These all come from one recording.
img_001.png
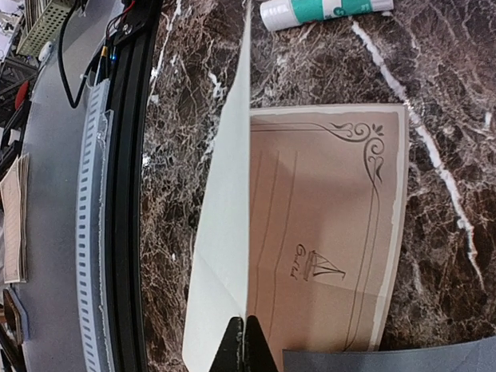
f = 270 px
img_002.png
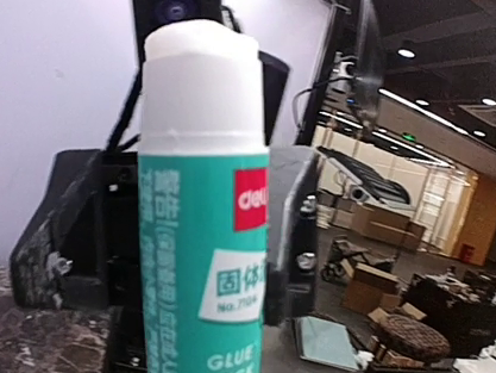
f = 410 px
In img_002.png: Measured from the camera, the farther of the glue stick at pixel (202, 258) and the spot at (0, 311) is the spot at (0, 311).
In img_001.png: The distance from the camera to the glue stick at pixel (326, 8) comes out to 145 mm.
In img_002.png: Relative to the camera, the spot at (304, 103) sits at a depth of 837 mm.
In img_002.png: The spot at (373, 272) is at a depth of 3558 mm.
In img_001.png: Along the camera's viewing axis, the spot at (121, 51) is 297 mm out.
